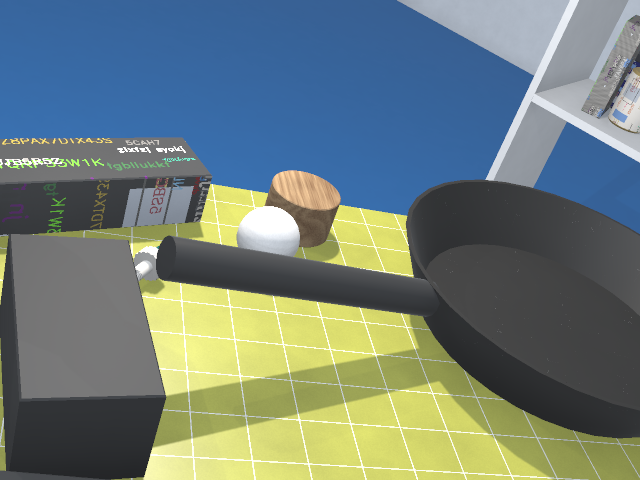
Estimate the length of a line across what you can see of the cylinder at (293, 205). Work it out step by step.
Real size ≈ 4.7 cm
Endpoints: (267, 196), (333, 220)
Apparent size = √((333 - 267)² + (220 - 196)²) = 70 px
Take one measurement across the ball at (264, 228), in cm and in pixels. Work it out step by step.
Real size ≈ 3.8 cm
Endpoints: (239, 224), (299, 234)
Apparent size = √((299 - 239)² + (234 - 224)²) = 61 px
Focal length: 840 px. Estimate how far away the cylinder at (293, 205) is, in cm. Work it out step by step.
Depth = focal length · real size / apparent size = 840 · 4.7 / 70 = 56.4 cm
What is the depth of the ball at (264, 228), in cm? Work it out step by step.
Depth = focal length · real size / apparent size = 840 · 3.8 / 61 = 52.3 cm
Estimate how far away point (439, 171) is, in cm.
273.4
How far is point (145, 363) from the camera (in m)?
0.358
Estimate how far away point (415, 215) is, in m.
0.565
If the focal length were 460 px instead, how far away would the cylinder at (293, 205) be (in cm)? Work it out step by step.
Depth = focal length · real size / apparent size = 460 · 4.7 / 70 = 30.9 cm
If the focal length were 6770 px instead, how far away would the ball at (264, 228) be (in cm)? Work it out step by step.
Depth = focal length · real size / apparent size = 6770 · 3.8 / 61 = 421.7 cm
